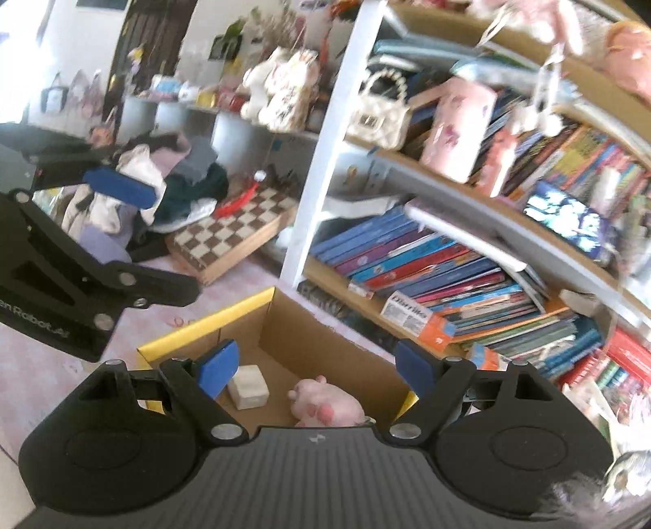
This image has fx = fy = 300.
* **range to the point at column 173, row 347:** 29.3 centimetres.
* **viewer distance to the point at column 263, row 149:** 95.5 centimetres.
* **estimated 3D distance, the point at column 317, row 64 to the point at column 104, row 235:** 55.8 centimetres.
* **camera-to-point at column 89, row 249 distance:** 45.8 centimetres.
* **farther target (the point at column 317, row 64, the point at column 95, row 80):** The point at column 95, row 80.
* **estimated depth of the point at column 104, row 235:** 48.9 centimetres.
* **distance camera to the point at column 388, row 264:** 61.2 centimetres.
